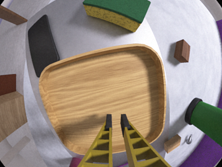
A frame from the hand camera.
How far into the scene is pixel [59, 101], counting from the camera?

Looks like 14.5 cm.

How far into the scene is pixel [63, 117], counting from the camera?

Looks like 15.0 cm.

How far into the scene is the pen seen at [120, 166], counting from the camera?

Looks like 18.0 cm.

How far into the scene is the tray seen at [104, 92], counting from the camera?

Looks like 14.6 cm.

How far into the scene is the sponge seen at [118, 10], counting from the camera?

Looks like 9.2 cm.

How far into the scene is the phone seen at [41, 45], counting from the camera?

Looks like 12.2 cm.

